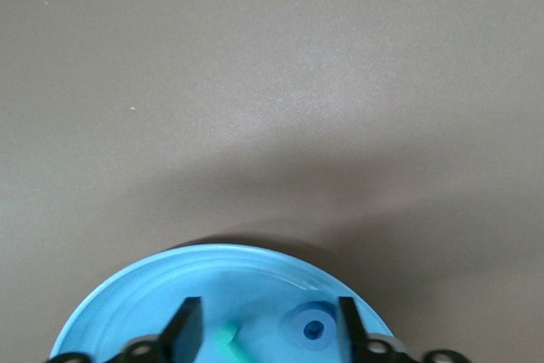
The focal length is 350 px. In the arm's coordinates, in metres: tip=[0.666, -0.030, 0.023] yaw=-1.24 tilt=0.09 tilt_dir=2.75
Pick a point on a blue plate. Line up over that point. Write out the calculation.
Blue plate: at (281, 300)
Going straight down, the gripper lands at: (273, 291)
Gap right in the picture ≈ 0.004 m
Gap up in the picture ≈ -0.006 m
Picture right, in the arm's axes = (cos(yaw), sin(yaw)) = (cos(-1.24), sin(-1.24)) = (0.325, -0.946)
Picture up, in the arm's axes = (-sin(yaw), cos(yaw)) = (0.946, 0.325)
Move = gap right · picture right + gap up · picture up = 0.004 · (0.325, -0.946) + (-0.006) · (0.946, 0.325) = (-0.004, -0.006) m
Goal = tip + move = (0.666, -0.030) + (-0.004, -0.006) = (0.662, -0.036) m
Length of the move = √((-0.004)² + (-0.006)²) = 0.007 m
Lined up before moving (within 0.02 m)? 0.007 < 0.02, so yes
